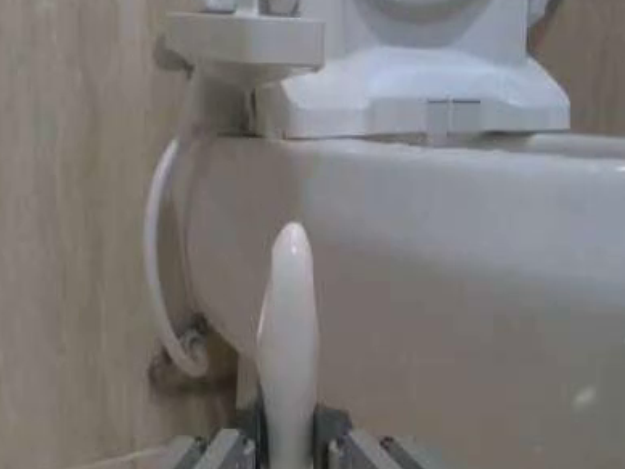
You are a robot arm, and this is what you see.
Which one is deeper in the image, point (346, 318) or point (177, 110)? Point (177, 110)
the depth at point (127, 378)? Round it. 0.89 m
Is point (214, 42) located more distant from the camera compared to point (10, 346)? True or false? False
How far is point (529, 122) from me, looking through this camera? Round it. 0.66 m
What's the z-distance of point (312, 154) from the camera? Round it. 0.47 m
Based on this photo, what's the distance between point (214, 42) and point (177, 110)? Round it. 0.47 m
